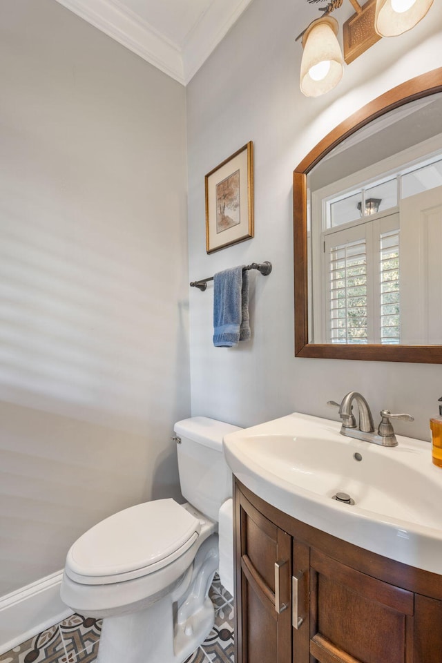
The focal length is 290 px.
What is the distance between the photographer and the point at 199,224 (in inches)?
63.6

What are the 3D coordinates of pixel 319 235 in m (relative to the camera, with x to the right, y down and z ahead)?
(0.35, -0.34, 1.00)

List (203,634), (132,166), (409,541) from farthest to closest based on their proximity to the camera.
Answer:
(132,166) > (203,634) > (409,541)

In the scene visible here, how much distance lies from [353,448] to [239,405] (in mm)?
634

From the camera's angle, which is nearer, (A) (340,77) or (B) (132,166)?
(A) (340,77)

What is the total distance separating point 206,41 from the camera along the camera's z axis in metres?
1.47

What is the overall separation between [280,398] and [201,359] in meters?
0.58

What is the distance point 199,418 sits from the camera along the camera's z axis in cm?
147

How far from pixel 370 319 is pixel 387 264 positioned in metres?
0.17

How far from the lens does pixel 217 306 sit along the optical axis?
4.36 feet

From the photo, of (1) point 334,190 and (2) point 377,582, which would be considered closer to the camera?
(2) point 377,582

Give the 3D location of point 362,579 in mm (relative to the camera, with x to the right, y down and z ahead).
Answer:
(226, 394, 456)

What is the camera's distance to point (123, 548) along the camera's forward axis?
99 centimetres

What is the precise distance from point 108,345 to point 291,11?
155cm

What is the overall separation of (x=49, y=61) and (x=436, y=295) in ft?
5.78

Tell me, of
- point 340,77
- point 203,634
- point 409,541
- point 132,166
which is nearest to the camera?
point 409,541

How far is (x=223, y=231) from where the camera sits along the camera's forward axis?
1.43 meters

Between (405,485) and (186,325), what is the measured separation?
4.13ft

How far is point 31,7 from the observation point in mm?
1205

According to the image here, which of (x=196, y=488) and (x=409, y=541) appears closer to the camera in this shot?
(x=409, y=541)

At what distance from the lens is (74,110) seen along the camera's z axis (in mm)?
1302

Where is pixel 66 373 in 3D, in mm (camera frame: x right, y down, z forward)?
(-681, 187, 1264)

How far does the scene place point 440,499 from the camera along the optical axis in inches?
22.3
